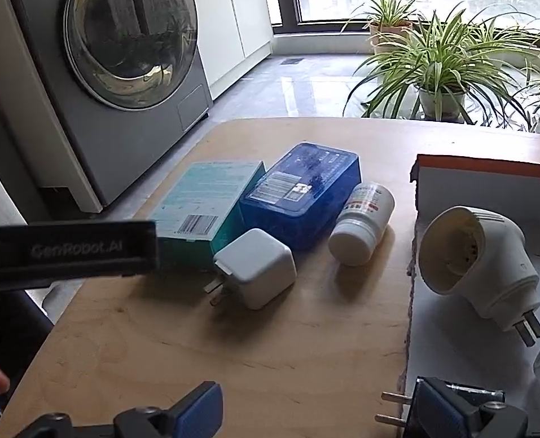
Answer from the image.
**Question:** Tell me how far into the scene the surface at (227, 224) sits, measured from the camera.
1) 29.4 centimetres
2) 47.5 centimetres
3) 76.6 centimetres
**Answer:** 1)

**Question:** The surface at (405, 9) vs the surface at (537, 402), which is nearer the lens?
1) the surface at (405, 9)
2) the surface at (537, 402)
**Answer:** 2)

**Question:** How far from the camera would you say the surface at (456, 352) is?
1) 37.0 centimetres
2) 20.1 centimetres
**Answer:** 2)

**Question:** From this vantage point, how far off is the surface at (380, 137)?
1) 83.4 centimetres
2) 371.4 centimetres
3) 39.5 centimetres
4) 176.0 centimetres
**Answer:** 3)

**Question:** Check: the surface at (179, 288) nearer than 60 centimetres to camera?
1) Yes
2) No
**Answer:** 1)

